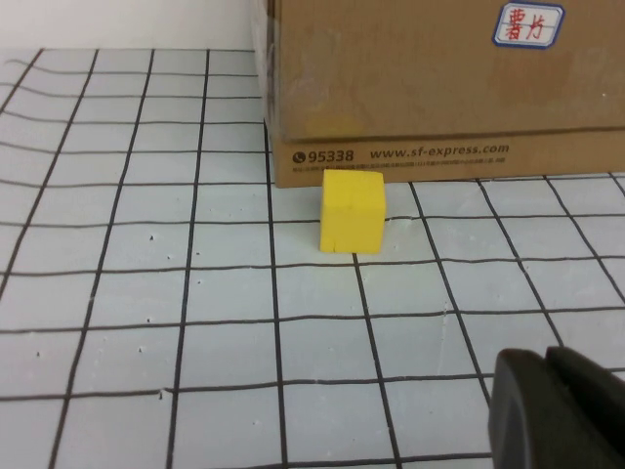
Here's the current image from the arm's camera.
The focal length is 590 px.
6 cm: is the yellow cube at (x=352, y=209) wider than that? nope
